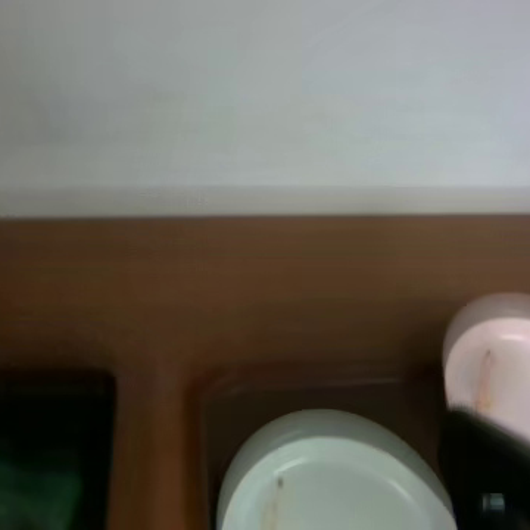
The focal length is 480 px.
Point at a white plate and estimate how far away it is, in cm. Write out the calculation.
Position in the image: (327, 473)
Edges: (228, 470), (430, 470)
Size in the image = 430 - 228 = 202 px
True size ~ 17.5 cm
Depth = focal length * true size / size in the image = 480 * 17.5 / 202 = 41.6 cm
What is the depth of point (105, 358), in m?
0.479
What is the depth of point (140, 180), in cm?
57.4
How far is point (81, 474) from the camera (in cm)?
40.2
